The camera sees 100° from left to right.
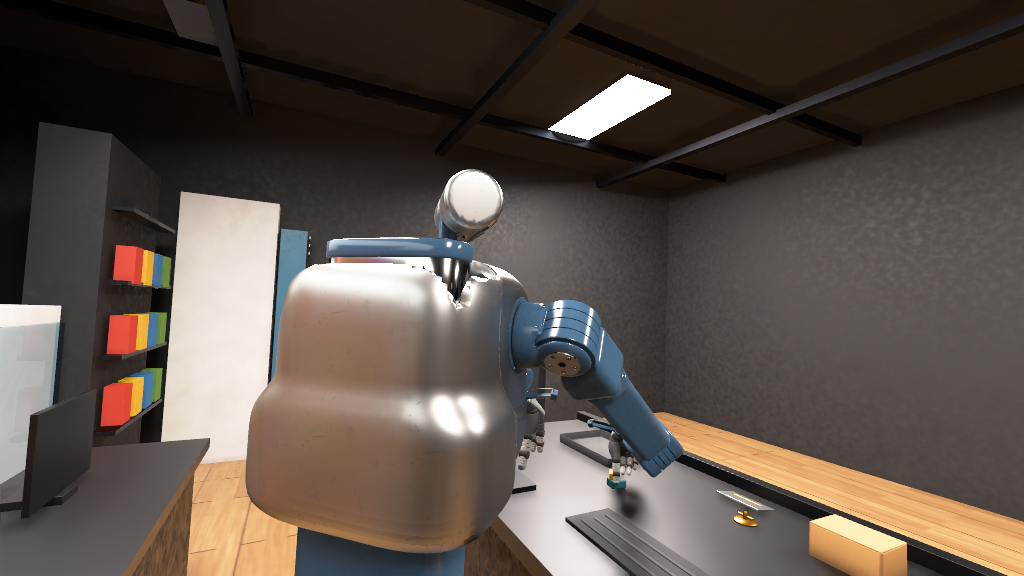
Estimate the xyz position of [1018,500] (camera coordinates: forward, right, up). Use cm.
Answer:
(348.9, 411.3, -172.6)

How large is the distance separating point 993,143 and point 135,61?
24.807 ft

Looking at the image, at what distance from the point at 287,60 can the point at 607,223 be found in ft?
14.641

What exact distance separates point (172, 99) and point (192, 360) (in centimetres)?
251.2

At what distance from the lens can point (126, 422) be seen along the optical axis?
3.049m

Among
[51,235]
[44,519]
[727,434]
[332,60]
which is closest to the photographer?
[44,519]

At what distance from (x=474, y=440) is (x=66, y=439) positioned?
6.102ft

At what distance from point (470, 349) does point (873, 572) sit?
1.213m

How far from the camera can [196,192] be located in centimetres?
420.5

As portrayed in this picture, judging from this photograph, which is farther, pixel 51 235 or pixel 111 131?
pixel 111 131

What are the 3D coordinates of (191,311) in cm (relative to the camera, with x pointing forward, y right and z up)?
(395.9, -295.3, -21.7)

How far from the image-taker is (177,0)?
2855 millimetres

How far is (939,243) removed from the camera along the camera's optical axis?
157.99 inches

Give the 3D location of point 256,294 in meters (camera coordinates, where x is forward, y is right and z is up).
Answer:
(4.192, -2.493, -0.063)

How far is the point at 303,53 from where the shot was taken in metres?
3.582

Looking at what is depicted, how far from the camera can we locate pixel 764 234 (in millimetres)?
5539

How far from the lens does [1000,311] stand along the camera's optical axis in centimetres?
363.9

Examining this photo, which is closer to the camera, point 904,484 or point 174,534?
point 174,534

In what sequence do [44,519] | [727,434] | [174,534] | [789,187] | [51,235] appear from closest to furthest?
[44,519] → [174,534] → [51,235] → [789,187] → [727,434]

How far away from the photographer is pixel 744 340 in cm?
570.1

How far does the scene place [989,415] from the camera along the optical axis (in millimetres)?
3662

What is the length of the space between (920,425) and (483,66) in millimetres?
5211

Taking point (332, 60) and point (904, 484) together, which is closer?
point (332, 60)
